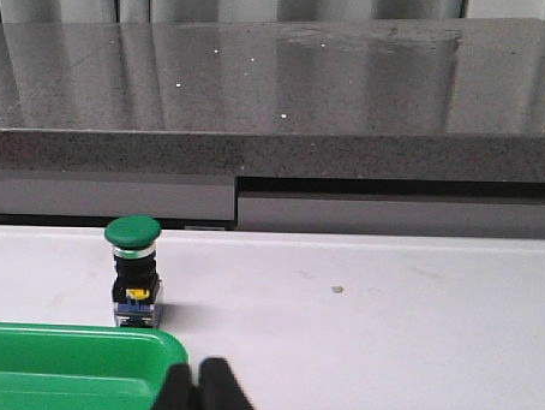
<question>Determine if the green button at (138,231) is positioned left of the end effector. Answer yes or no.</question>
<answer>Yes</answer>
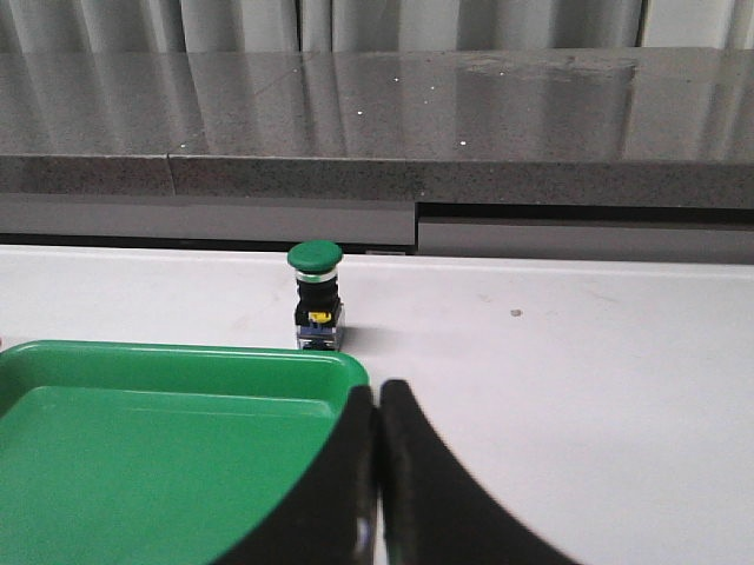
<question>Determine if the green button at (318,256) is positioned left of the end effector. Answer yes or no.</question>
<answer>Yes</answer>
